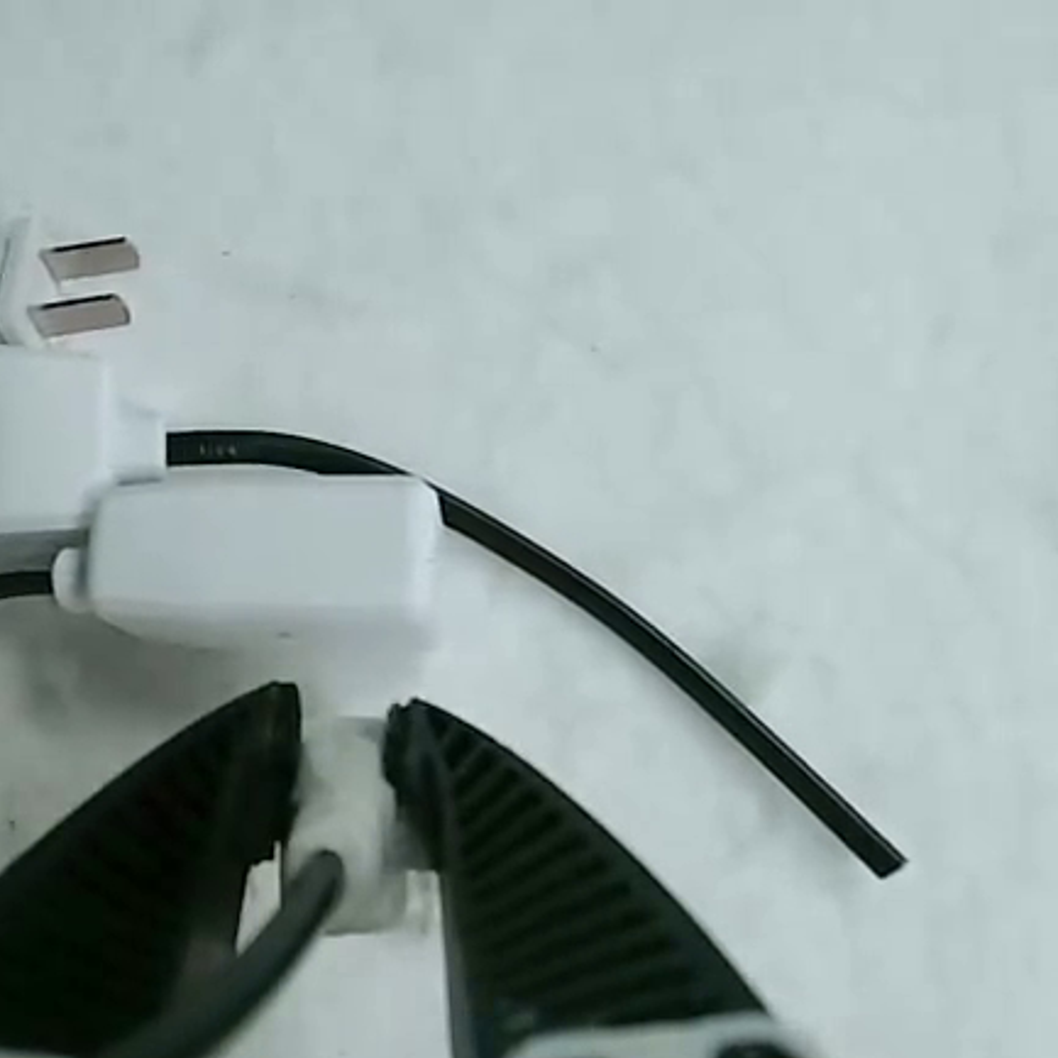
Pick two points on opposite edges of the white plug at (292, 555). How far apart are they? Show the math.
Actual size ≈ 5.5 cm
Opposite edges: (59, 555), (433, 555)
Apparent size = 433 - 59 = 374 px
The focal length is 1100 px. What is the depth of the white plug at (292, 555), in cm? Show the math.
Depth = focal length · actual size / apparent size = 1100 · 5.5 / 374 = 16.2 cm
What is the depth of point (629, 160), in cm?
19.2
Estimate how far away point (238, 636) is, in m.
0.16
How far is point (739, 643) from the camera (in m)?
0.17
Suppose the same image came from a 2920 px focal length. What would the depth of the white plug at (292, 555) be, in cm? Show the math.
Depth = focal length · actual size / apparent size = 2920 · 5.5 / 374 = 42.9 cm
